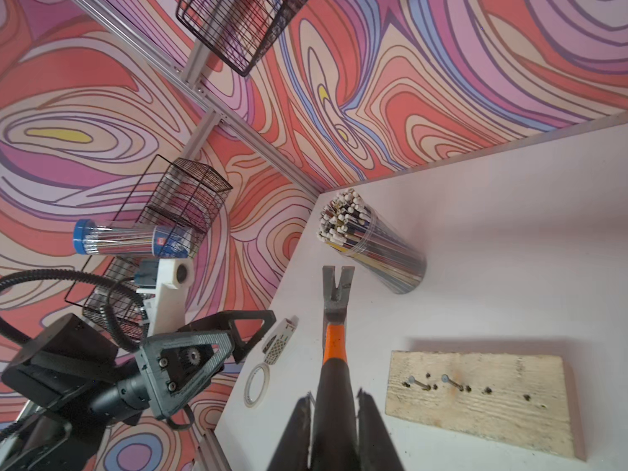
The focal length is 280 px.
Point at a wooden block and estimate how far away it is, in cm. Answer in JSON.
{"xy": [497, 415], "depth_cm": 29.0}
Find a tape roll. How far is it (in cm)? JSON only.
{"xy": [263, 367], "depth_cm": 69.6}
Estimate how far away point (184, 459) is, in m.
0.73
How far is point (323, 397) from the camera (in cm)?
9.0
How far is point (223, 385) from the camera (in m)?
0.79
